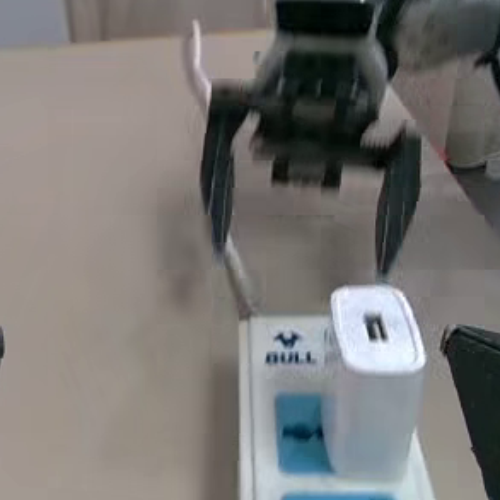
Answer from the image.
In the real world, how wide is the white charger at (374,355)? Tell me briefly.
Somewhere near 2.6 centimeters.

How long is the white charger at (374,355) in actual size? Tell me briefly.
About 6.1 centimeters, I think.

